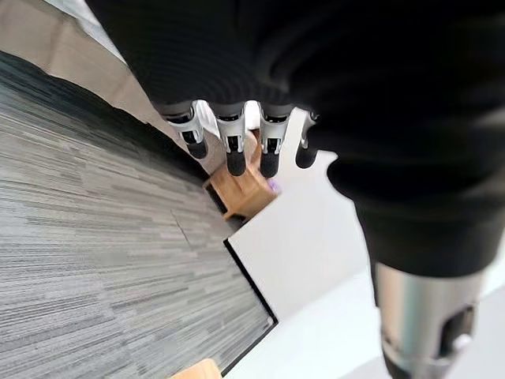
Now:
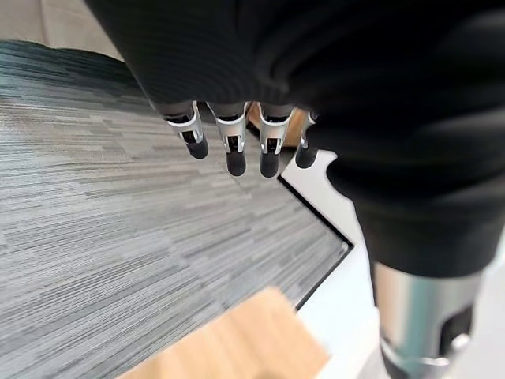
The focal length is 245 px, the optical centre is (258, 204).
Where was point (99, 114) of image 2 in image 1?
[68, 141]
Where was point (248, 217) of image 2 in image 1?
[188, 275]
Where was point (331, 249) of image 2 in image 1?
[257, 321]
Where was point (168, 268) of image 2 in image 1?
[91, 318]
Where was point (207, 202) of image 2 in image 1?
[152, 252]
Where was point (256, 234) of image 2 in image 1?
[192, 295]
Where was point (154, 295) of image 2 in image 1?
[68, 346]
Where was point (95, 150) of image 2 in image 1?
[53, 175]
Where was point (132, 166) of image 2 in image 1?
[86, 199]
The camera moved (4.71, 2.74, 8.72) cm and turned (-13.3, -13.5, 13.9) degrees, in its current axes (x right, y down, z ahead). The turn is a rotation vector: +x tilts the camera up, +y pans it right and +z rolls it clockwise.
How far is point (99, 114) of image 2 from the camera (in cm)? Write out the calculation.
Match in image 1: (68, 141)
Lens distortion: small
With the camera's turn undone = (68, 141) rotated by (13.3, 13.5, -13.9) degrees = (124, 129)
Shift in x = 124 - 99 = 25 px
Pixels from centre = 124 - 258 = -134 px
Depth = (focal length * move right - pixels from centre * move ahead) / shift = (245 * 4.71 - (-134) * 8.72) / 25 = (1153.95 - (-1168.48)) / 25 = 2322.43 / 25 = 92.9 cm
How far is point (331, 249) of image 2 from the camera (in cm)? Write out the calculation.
Match in image 1: (257, 321)
Lens distortion: small
With the camera's turn undone = (257, 321) rotated by (13.3, 13.5, -13.9) degrees = (334, 251)
Shift in x = 334 - 331 = 3 px, too small to triangulate
Estimated depth: about 110.4 cm
